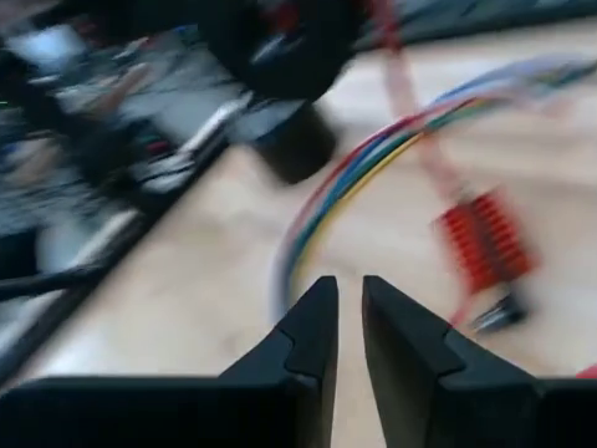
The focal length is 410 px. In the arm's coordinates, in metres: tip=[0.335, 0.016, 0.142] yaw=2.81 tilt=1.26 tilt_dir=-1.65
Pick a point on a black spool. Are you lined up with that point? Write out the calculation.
Black spool: pixel (296, 148)
Where the gripper would land, going straight down: (532, 446)
Offset right in the image ≈ -0.119 m
Offset up in the image ≈ 0.305 m
Image right, in the arm's axes = (cos(yaw), sin(yaw)) = (cos(2.81), sin(2.81)) = (-0.946, 0.326)
Image up, in the arm's axes = (-sin(yaw), cos(yaw)) = (-0.326, -0.946)
Move = offset right × image right + offset up × image up = -0.119 × (-0.946, 0.326) + 0.305 × (-0.326, -0.946) = (0.013, -0.327) m
Target = tip + move = (0.335, 0.016) + (0.013, -0.327) = (0.348, -0.311) m
Length of the move = √(0.013² + (-0.327)²) = 0.327 m
Lined up (within 0.02 m)? 0.327 ≥ 0.02, so no
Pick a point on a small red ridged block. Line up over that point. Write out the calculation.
Small red ridged block: pixel (457, 224)
Where the gripper would land, going straight down: (532, 446)
Offset right in the image ≈ 0.005 m, after correcting for the viewing angle (in raw pixels, the point is left of the landing spot)
Offset up in the image ≈ 0.137 m
Image right, in the arm's axes = (cos(yaw), sin(yaw)) = (cos(2.81), sin(2.81)) = (-0.946, 0.326)
Image up, in the arm's axes = (-sin(yaw), cos(yaw)) = (-0.326, -0.946)
Move = offset right × image right + offset up × image up = 0.005 × (-0.946, 0.326) + 0.137 × (-0.326, -0.946) = (-0.049, -0.128) m
Target = tip + move = (0.335, 0.016) + (-0.049, -0.128) = (0.286, -0.112) m
Length of the move = √((-0.049)² + (-0.128)²) = 0.137 m
Lined up before the move (within 0.02 m)? 0.137 ≥ 0.02, so no
